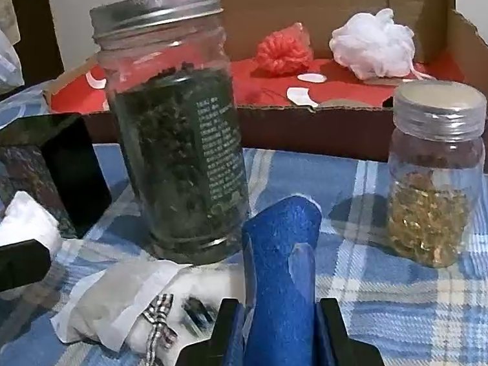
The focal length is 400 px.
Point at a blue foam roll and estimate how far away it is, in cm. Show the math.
Location: (280, 289)
Endpoints: (246, 299), (314, 301)
Apparent size = √((314 - 246)² + (301 - 299)²) = 68 px
Physical size ≈ 2.1 cm
Distance = focal length · physical size / apparent size = 400 · 2.1 / 68 = 12.4 cm
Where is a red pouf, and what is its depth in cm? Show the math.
Location: (283, 53)
Endpoints: (253, 58), (310, 45)
Apparent size = √((310 - 253)² + (58 - 45)²) = 58 px
Physical size ≈ 6.3 cm
Distance = focal length · physical size / apparent size = 400 · 6.3 / 58 = 43.4 cm
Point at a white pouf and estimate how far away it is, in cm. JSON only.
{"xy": [373, 43], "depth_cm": 36.8}
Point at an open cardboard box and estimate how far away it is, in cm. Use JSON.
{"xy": [474, 56], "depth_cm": 27.8}
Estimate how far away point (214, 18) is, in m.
0.147
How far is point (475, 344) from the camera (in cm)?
13.8
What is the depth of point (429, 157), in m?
0.153
